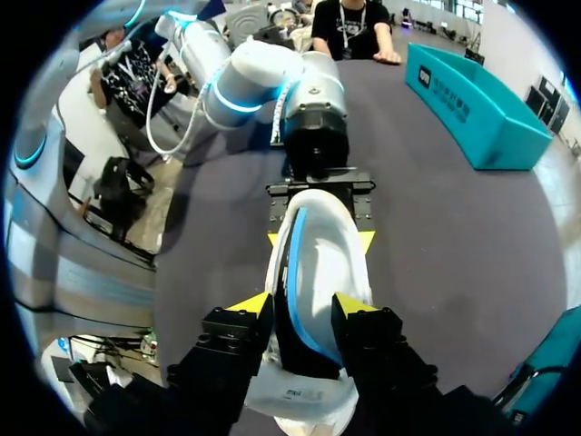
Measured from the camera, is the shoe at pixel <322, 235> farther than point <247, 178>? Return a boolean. False
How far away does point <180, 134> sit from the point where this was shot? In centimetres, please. 119.1
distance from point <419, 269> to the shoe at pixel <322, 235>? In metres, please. 0.159
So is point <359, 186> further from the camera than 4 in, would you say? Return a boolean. True
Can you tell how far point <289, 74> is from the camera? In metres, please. 0.224
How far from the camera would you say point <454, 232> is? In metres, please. 0.219
